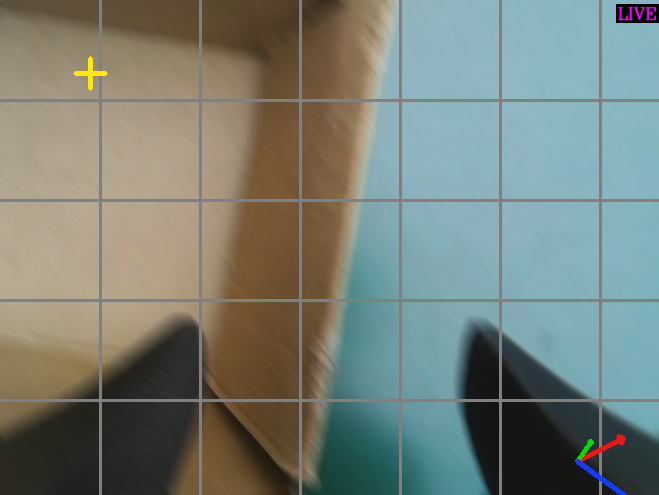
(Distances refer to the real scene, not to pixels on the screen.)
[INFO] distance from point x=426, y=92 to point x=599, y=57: 4.0 in.
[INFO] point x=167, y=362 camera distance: 3.8 in.
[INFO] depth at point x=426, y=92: 11.3 in.
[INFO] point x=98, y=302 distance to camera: 10.2 in.
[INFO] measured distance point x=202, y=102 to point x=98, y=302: 4.5 in.
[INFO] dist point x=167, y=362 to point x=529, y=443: 2.6 in.
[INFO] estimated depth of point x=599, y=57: 11.5 in.
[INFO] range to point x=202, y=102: 10.5 in.
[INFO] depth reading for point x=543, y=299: 11.2 in.
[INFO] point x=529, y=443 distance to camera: 3.4 in.
